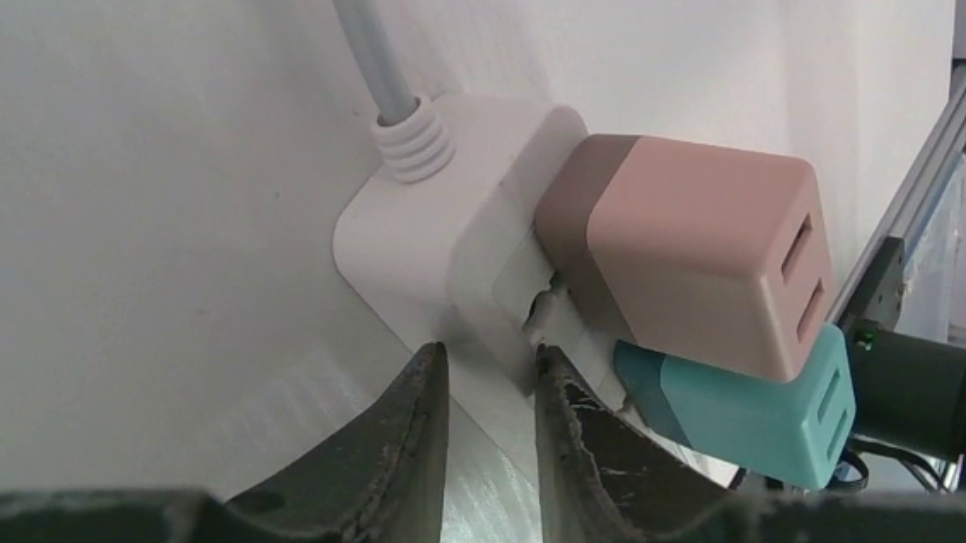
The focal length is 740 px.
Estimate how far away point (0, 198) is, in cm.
9.9
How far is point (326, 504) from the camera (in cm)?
7.1
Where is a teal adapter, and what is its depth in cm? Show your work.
Pixel: (773, 426)
Endpoints: (647, 421), (854, 404)
Size in pixels = √((854 − 647)² + (421 − 404)²) = 208 px
Actual size ≈ 4.5 cm
Depth = focal length × actual size / size in pixels = 740 × 4.5 / 208 = 16.0 cm
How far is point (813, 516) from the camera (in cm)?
3.3
